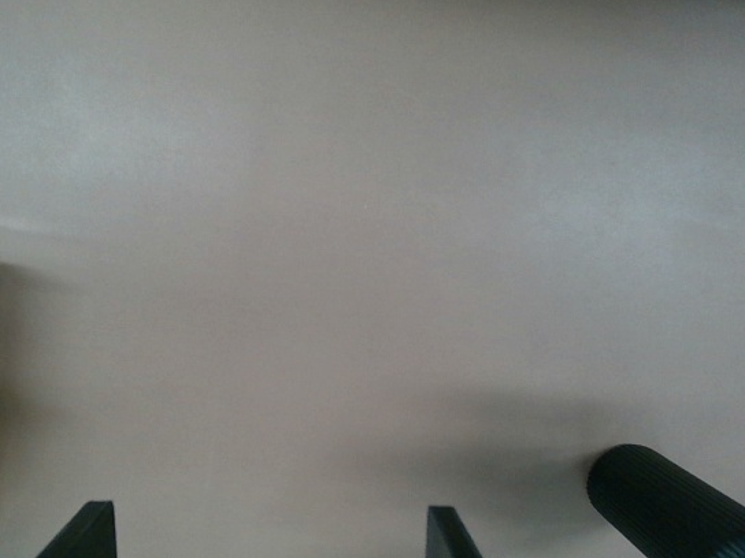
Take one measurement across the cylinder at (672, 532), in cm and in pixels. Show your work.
Physical size ≈ 8.7 cm
Opposite edges: (649, 557), (714, 489)
Size in the image = √((714 − 649)² + (557 − 489)²) = 94 px
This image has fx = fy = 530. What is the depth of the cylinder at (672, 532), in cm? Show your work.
Distance from the camera = focal length × physical size ÷ size in the image = 530 × 8.7 ÷ 94 = 49.1 cm
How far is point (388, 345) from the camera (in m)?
0.572
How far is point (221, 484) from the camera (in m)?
0.602
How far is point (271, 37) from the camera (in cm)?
52.2
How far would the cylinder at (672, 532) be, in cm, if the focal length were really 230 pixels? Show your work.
Distance from the camera = focal length × physical size ÷ size in the image = 230 × 8.7 ÷ 94 = 21.3 cm
